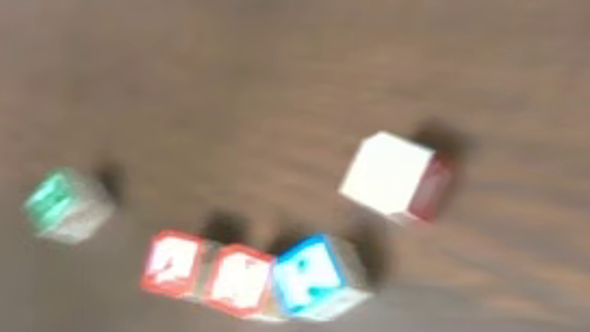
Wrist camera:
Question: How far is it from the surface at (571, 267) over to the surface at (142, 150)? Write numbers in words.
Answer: twenty-seven centimetres

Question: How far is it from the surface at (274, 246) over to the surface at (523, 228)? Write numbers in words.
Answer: thirteen centimetres

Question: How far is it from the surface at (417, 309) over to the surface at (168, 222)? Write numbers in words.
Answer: seventeen centimetres

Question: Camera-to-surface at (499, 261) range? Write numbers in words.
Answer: thirty-one centimetres

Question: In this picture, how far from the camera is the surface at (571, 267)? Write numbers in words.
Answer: twenty-nine centimetres

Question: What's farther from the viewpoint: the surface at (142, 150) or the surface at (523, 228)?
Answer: the surface at (142, 150)

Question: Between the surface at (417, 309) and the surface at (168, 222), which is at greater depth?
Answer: the surface at (168, 222)

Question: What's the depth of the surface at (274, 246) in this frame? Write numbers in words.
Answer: thirty-seven centimetres

